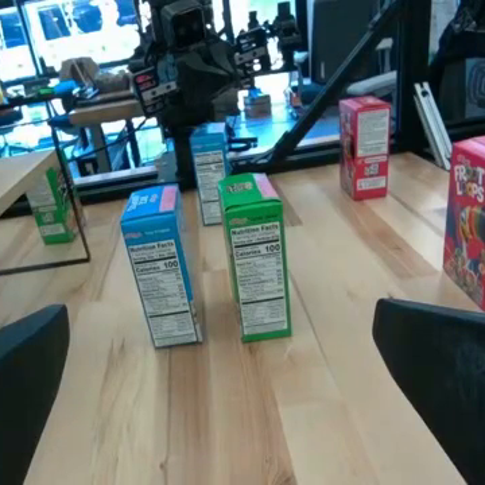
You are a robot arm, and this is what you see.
### If the blue box near x=160, y=264 were knocked straight sideways toward the closer of the photo's left and right edges, which edge would it head for, right or left?
left

### Left or right: which direction should I push the blue box near x=160, y=264 to close its gap with the photo's centre line?
right

